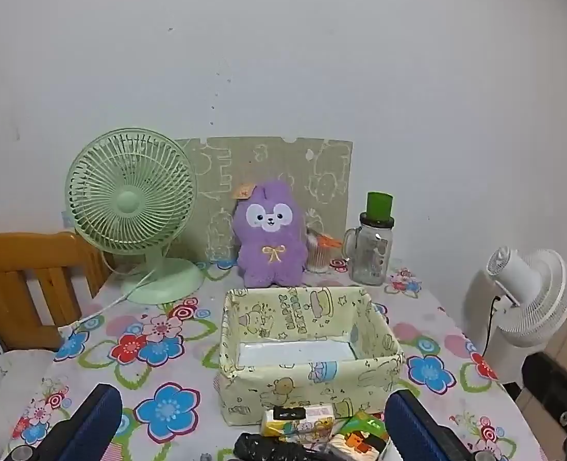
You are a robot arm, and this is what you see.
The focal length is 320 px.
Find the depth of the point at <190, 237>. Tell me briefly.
Somewhere near 71.2 cm.

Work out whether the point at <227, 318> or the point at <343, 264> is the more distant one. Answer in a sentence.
That would be the point at <343, 264>.

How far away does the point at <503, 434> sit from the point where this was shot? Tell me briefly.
Maybe 27.9 cm.

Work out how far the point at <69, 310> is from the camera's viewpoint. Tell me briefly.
Approximately 68.7 cm.

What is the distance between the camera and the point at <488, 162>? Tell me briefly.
Roughly 73.4 cm.

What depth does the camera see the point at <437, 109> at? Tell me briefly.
Maybe 67.8 cm.

